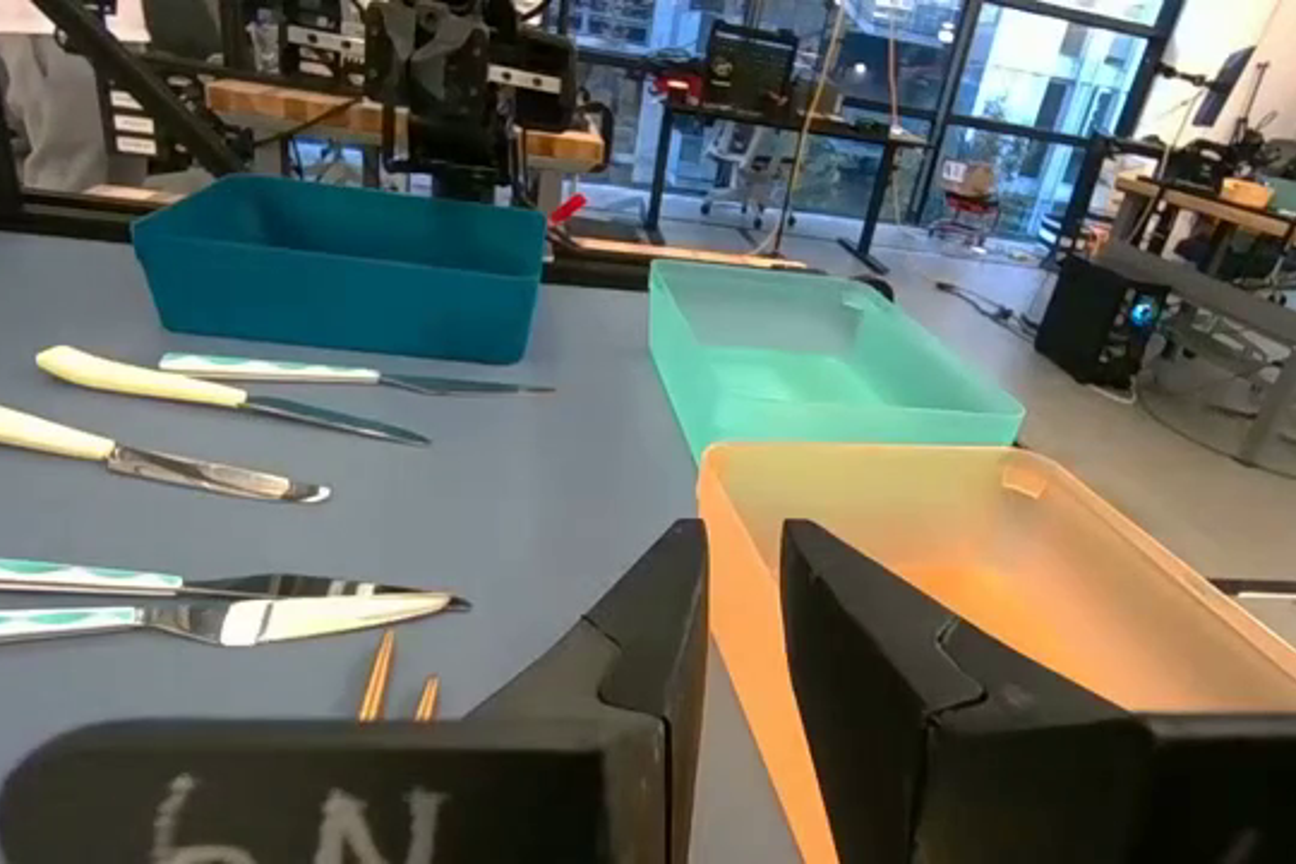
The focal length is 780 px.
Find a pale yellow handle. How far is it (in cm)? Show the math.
Location: (63, 361)
Opposite edges: (37, 356), (239, 406)
Span in pixels = √((239 − 37)² + (406 − 356)²) = 208 px
Real span ≈ 11.6 cm
Distance = focal length × real span / span in pixels = 780 × 11.6 / 208 = 43.5 cm
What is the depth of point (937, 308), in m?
3.446
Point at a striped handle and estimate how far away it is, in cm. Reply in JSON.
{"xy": [70, 574], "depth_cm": 30.7}
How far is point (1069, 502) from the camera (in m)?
0.367
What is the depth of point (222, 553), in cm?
33.5
